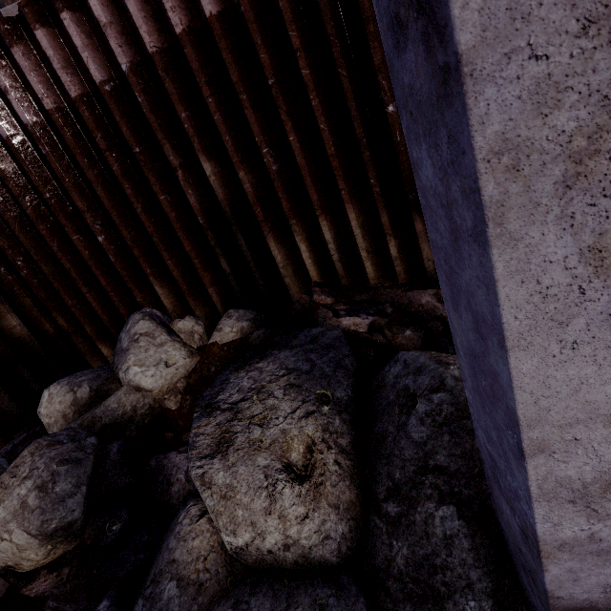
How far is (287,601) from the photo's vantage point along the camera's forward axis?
7.38 ft

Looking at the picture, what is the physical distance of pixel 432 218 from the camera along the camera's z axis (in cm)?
118

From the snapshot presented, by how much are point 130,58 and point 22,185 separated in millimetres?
3074

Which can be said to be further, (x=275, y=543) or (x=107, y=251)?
(x=107, y=251)

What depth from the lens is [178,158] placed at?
5.11 metres

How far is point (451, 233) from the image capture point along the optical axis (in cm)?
102

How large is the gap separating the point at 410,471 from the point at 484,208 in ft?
7.71

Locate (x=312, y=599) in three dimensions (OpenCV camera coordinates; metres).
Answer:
(0.05, 2.15, 2.23)

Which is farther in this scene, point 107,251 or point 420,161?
point 107,251

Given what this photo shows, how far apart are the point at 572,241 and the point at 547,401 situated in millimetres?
494

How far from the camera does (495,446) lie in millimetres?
1386

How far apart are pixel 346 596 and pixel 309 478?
2.59 ft

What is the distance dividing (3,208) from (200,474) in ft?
21.6

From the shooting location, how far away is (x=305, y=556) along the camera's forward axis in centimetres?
235

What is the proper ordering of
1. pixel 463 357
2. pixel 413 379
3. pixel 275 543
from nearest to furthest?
pixel 463 357 < pixel 275 543 < pixel 413 379

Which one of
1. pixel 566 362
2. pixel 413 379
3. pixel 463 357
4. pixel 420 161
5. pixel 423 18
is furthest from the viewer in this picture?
pixel 413 379

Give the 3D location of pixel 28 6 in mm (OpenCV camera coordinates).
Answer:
(-4018, -4336, 4426)

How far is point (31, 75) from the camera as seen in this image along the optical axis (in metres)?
4.76

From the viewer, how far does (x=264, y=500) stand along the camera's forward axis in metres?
2.26

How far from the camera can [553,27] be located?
59cm

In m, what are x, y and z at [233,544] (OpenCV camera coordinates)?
(-0.57, 1.89, 2.41)

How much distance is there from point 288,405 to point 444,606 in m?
1.81
